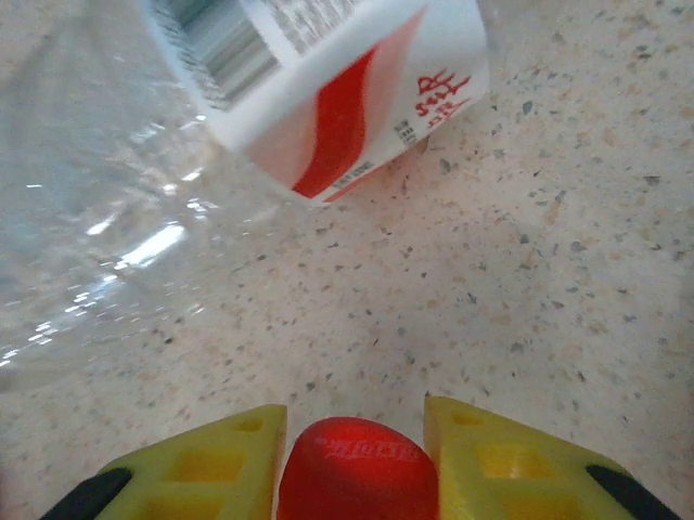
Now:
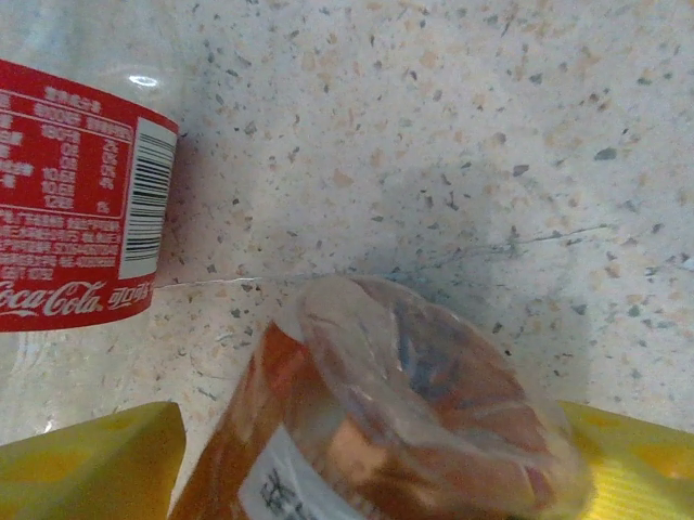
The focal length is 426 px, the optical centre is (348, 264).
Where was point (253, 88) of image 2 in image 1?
[21, 431]
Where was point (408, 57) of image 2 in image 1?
[89, 401]
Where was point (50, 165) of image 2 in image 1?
out of view
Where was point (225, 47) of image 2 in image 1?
[3, 408]
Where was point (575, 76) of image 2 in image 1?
[169, 400]
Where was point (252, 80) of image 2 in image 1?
[20, 426]
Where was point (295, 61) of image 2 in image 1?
[38, 411]
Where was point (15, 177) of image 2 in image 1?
out of view
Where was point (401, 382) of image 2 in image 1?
out of view
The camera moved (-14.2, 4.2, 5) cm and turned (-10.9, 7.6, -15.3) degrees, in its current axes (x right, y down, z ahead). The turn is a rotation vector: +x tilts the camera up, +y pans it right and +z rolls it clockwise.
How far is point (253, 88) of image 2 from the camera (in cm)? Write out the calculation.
Same point in image 1: (21, 431)
Lens distortion: small
With the camera's turn undone = (21, 431) rotated by (10.9, -7.6, 15.3) degrees = (-90, 253)
Parallax in x = -90 − 253 = -343 px
Pixels from centre = -90 − 348 = -438 px
Depth = (focal length × move right − pixels from centre × move ahead) ÷ parallax = (426 × (-14.2) − (-438) × 5) ÷ (-343) = (-6049.2 − (-2190)) ÷ (-343) = -3859.2 ÷ (-343) = 11.3 cm
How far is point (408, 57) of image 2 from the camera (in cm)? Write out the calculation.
Same point in image 1: (89, 401)
Lens distortion: small
With the camera's turn undone = (89, 401) rotated by (10.9, -7.6, 15.3) degrees = (-5, 241)
Parallax in x = -5 − 408 = -413 px
Pixels from centre = -5 − 348 = -353 px
Depth = (focal length × move right − pixels from centre × move ahead) ÷ parallax = (426 × (-14.2) − (-353) × 5) ÷ (-413) = (-6049.2 − (-1765)) ÷ (-413) = -4284.2 ÷ (-413) = 10.4 cm
